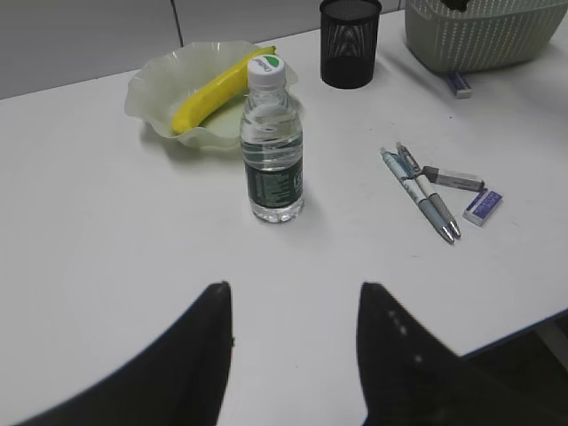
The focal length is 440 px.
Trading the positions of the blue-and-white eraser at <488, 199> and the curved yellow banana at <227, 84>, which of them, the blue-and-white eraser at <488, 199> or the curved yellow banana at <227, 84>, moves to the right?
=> the curved yellow banana
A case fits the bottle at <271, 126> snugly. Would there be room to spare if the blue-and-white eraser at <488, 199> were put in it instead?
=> yes
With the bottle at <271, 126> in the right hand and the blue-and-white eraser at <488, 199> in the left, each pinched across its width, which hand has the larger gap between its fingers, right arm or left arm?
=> right arm
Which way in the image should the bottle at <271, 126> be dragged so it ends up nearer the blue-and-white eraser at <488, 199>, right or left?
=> right
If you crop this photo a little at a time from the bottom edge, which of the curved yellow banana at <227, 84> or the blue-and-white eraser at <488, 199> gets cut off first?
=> the blue-and-white eraser
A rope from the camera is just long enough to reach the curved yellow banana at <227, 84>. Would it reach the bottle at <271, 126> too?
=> yes
